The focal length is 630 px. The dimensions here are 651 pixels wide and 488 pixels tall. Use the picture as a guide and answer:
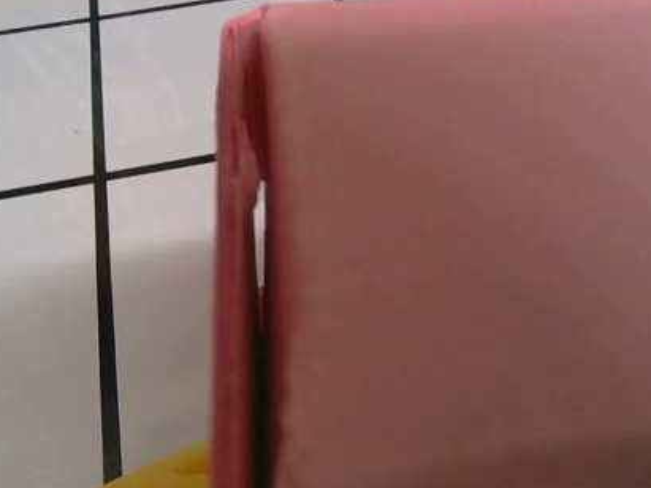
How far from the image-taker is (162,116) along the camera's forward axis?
0.204 m

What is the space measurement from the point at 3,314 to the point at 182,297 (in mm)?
46

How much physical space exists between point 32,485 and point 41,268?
0.195 feet

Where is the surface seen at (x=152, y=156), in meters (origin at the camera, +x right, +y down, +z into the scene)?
(-0.054, -0.027, 0.191)

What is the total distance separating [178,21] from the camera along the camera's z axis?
0.245 metres

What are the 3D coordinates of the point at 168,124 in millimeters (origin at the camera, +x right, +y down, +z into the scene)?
(-52, -39, 202)

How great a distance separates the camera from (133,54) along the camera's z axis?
229 millimetres

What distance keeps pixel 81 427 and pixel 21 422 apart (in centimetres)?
1.4

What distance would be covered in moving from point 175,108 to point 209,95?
0.013 m

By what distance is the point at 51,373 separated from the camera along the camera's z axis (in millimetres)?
140

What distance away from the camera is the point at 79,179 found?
0.184 meters

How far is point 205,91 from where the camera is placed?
21.4 centimetres

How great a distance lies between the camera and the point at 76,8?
0.253 meters

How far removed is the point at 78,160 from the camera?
189 millimetres

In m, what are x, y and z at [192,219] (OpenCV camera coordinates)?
(-0.037, -0.007, 0.174)

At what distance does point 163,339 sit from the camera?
147 millimetres
